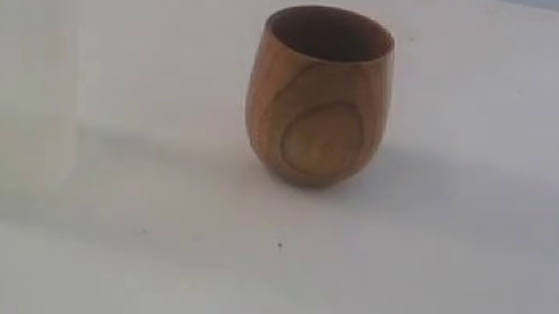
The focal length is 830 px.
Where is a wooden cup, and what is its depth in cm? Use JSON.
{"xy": [318, 98], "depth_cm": 39.1}
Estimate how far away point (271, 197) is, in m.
0.429
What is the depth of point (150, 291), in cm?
36.0
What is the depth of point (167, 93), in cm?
50.6
